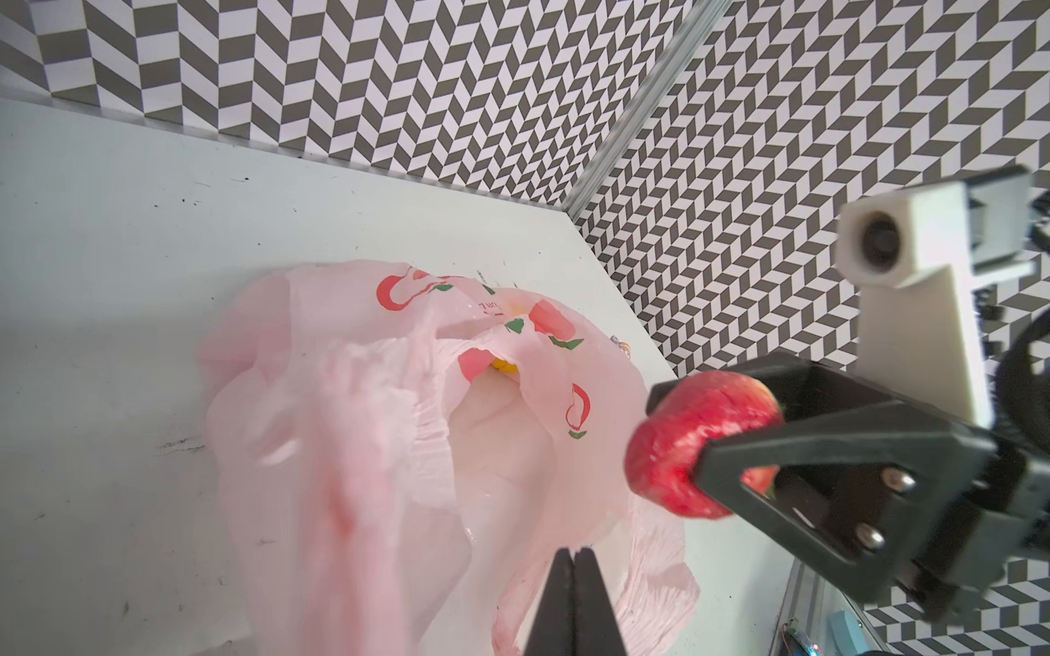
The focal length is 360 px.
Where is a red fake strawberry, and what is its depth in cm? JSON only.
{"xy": [719, 404], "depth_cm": 12.5}
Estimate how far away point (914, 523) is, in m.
0.12
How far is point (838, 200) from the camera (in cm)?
52.0
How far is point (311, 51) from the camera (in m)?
0.35
